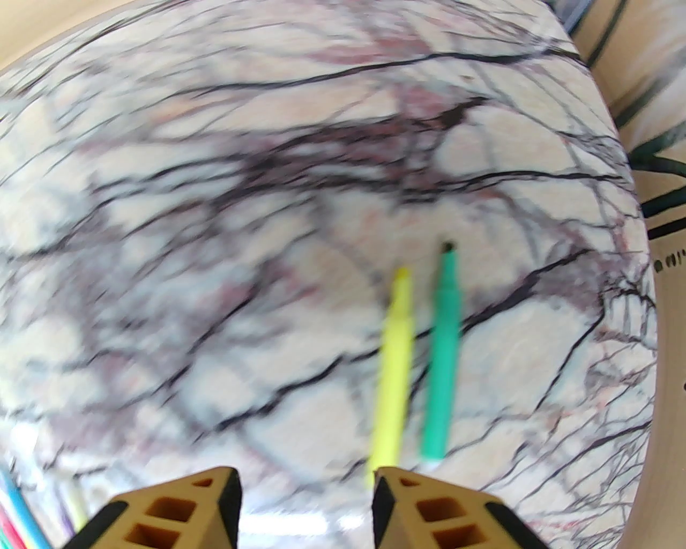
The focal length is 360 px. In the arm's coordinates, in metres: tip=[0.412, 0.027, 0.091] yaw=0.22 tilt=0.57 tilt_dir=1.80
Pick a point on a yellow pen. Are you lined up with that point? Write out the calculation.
Yellow pen: pixel (399, 326)
Where the gripper would land: (315, 388)
Gap right in the image ~ 0.041 m
Gap up in the image ~ 0.033 m
Image right, in the arm's axes = (cos(yaw), sin(yaw)) = (cos(0.22), sin(0.22)) = (0.976, 0.218)
Image up, in the arm's axes = (-sin(yaw), cos(yaw)) = (-0.218, 0.976)
Move = gap right * image right + gap up * image up = 0.041 * (0.976, 0.218) + 0.033 * (-0.218, 0.976) = (0.033, 0.041) m
Goal = tip + move = (0.412, 0.027) + (0.033, 0.041) = (0.445, 0.068) m
Distance to move = sqrt(0.033**2 + 0.041**2) = 0.053 m
Lined up (within 0.02 m)? 0.053 >= 0.02, so no
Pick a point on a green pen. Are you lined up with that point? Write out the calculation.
Green pen: pixel (446, 298)
Where the gripper would land: (315, 388)
Gap right in the image ~ 0.068 m
Gap up in the image ~ 0.046 m
Image right, in the arm's axes = (cos(yaw), sin(yaw)) = (cos(0.22), sin(0.22)) = (0.976, 0.218)
Image up, in the arm's axes = (-sin(yaw), cos(yaw)) = (-0.218, 0.976)
Move = gap right * image right + gap up * image up = 0.068 * (0.976, 0.218) + 0.046 * (-0.218, 0.976) = (0.056, 0.060) m
Goal = tip + move = (0.412, 0.027) + (0.056, 0.060) = (0.468, 0.087) m
Distance to move = sqrt(0.056**2 + 0.060**2) = 0.082 m
Lined up (within 0.02 m)? 0.082 >= 0.02, so no
